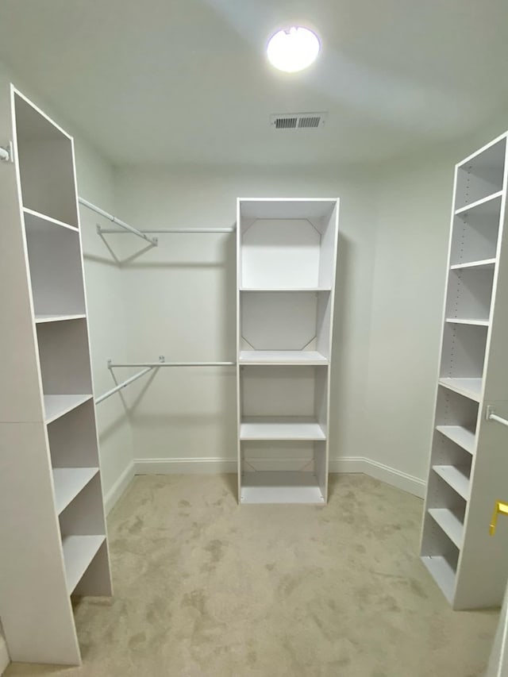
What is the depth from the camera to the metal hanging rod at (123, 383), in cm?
189.7
